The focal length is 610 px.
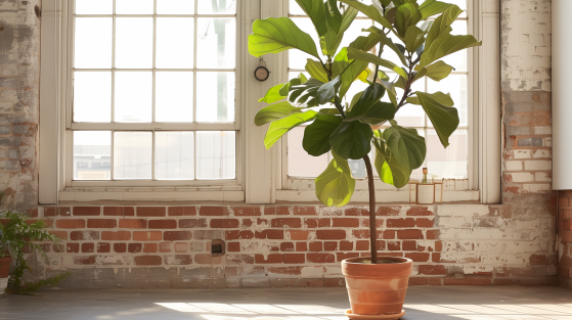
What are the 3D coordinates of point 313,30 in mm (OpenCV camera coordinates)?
(197, -923, 4323)

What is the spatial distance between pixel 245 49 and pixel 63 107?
132 centimetres

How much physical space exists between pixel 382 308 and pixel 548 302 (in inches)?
46.0

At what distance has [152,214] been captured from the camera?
420 centimetres

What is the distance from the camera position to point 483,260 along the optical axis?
13.6 feet

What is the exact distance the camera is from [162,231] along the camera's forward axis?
4.20 m

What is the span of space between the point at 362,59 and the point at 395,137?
0.42m

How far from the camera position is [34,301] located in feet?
12.3

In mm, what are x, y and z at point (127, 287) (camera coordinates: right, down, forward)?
(-1057, 854, 4197)

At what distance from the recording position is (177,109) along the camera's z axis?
436cm

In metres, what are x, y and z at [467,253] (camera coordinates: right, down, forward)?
(1.24, 0.64, 4.14)

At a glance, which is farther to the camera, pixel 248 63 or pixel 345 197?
pixel 248 63

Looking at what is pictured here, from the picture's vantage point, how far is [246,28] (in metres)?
4.28

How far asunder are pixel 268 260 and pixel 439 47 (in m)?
1.95

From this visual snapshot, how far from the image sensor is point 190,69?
4346 millimetres

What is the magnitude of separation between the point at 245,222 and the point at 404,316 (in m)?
1.39

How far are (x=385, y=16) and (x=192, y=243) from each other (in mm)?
2050

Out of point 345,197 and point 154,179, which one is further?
point 154,179

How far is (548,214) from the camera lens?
163 inches

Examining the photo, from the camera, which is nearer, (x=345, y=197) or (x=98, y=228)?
(x=345, y=197)

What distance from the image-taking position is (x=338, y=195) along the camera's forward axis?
10.6 ft
